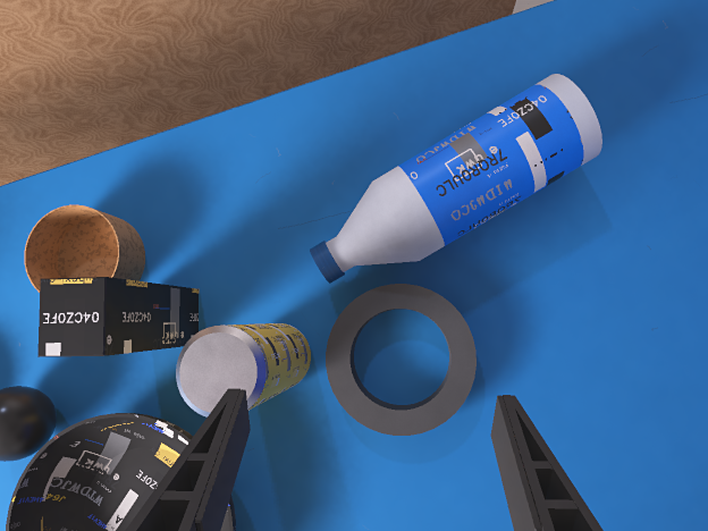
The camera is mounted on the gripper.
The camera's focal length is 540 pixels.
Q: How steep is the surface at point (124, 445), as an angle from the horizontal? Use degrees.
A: ~32°
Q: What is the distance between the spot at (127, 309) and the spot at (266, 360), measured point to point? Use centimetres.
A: ~10.1 cm
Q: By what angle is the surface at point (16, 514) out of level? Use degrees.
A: ~80°
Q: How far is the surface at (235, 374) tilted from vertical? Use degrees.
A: ~90°
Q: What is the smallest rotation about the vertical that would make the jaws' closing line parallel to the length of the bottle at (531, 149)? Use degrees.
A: ~32°
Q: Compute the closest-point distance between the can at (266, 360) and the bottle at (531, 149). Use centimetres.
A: ~4.6 cm
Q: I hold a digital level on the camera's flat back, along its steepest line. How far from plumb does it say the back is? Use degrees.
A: ~81°
